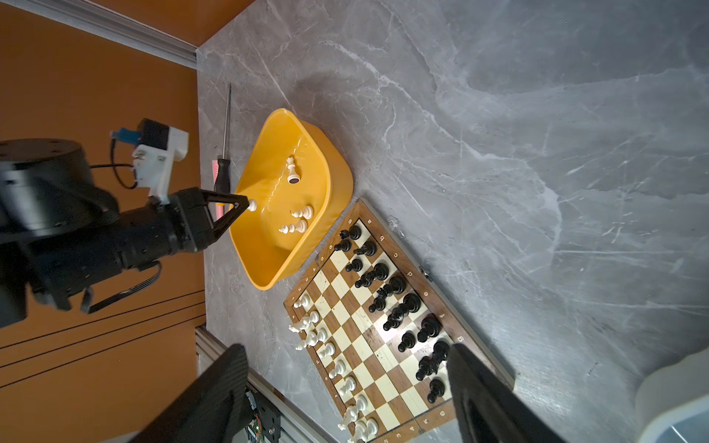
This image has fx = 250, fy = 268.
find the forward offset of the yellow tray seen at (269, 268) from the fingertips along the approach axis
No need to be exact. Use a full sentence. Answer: Along the tool axis, the yellow tray seen at (269, 268) sits beyond the tool tip by 28 centimetres.
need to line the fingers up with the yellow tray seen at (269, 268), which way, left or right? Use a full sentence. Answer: To line up with the yellow tray seen at (269, 268), the gripper must shift left.
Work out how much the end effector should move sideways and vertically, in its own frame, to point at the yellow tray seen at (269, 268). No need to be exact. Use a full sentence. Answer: The alignment correction needed for the yellow tray seen at (269, 268) in the tool frame is 13 centimetres left and 18 centimetres down.
